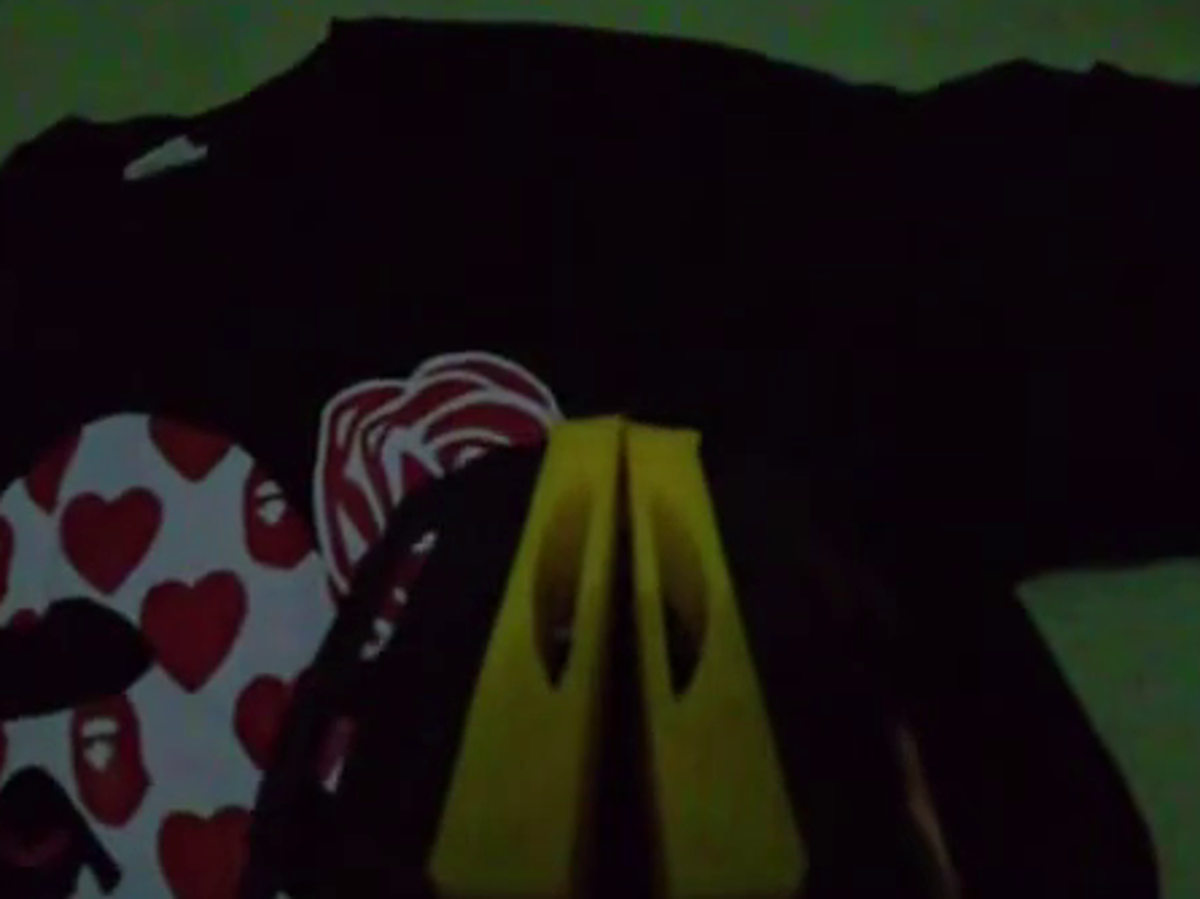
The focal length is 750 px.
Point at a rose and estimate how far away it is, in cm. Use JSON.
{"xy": [383, 440], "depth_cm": 28.8}
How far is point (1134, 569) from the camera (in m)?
0.238
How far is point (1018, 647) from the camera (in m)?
0.220
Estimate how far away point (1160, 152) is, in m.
0.316
